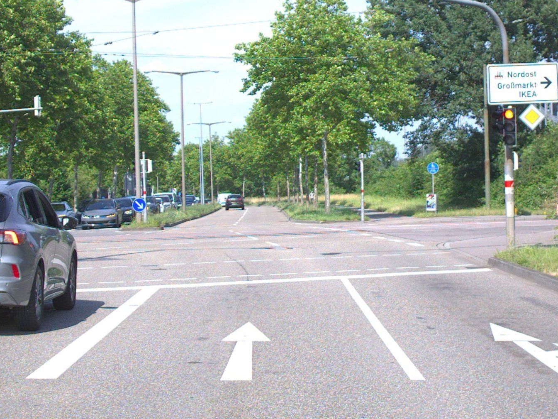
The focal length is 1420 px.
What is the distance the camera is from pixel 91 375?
1170 centimetres

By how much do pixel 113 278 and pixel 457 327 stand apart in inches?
369

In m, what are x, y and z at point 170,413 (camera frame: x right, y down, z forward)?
(-0.75, 1.40, 9.80)

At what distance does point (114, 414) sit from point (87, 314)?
7732mm

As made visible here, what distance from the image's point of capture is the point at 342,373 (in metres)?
11.9

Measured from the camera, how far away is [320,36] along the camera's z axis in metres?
76.5

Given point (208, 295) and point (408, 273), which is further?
point (408, 273)

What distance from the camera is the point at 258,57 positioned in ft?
256

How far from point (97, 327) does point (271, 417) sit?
6.29 m

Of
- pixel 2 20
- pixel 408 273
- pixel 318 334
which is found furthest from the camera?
pixel 2 20

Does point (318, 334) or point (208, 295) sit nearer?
point (318, 334)

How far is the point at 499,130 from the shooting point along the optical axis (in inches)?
3083

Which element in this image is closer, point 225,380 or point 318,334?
point 225,380

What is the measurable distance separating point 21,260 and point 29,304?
0.45 metres

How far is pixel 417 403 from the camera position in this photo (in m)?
10.3

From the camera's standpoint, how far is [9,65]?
65.2m

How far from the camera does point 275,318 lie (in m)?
17.1

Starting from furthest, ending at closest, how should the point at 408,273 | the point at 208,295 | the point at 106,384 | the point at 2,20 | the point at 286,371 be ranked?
the point at 2,20 > the point at 408,273 > the point at 208,295 > the point at 286,371 > the point at 106,384

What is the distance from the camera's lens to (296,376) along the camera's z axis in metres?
11.7

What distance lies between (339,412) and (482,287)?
1237cm

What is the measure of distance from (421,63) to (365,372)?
6628 centimetres

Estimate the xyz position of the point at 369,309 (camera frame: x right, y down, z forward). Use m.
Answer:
(1.16, 1.27, 18.22)

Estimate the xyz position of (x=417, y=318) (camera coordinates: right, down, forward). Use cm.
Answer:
(166, 130, 1707)
